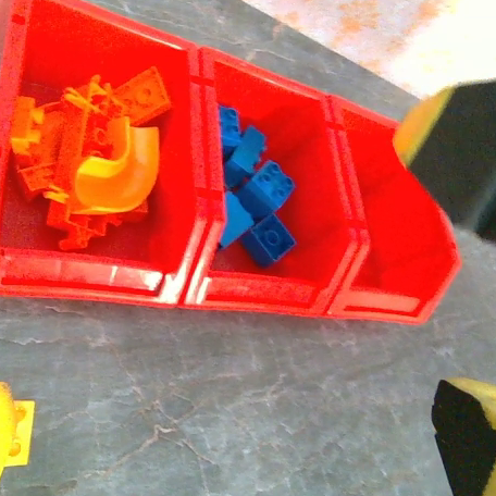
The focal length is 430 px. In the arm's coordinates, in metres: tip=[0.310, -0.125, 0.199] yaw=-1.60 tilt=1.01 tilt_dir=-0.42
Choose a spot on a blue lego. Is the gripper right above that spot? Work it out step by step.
Blue lego: pixel (268, 242)
Where the gripper would land: (54, 430)
Gap right in the picture: about 0.136 m
Gap up in the picture: about 0.138 m
Picture right, in the arm's axes = (cos(yaw), sin(yaw)) = (cos(-1.60), sin(-1.60)) = (-0.029, -1.000)
Picture up, in the arm's axes = (-sin(yaw), cos(yaw)) = (1.000, -0.029)
Move = gap right * picture right + gap up * picture up = 0.136 * (-0.029, -1.000) + 0.138 * (1.000, -0.029) = (0.134, -0.140) m
Goal = tip + move = (0.310, -0.125) + (0.134, -0.140) = (0.444, -0.265) m
Distance to move = sqrt(0.134^2 + (-0.140)^2) = 0.194 m
Lined up (within 0.02 m)? 0.194 >= 0.02, so no
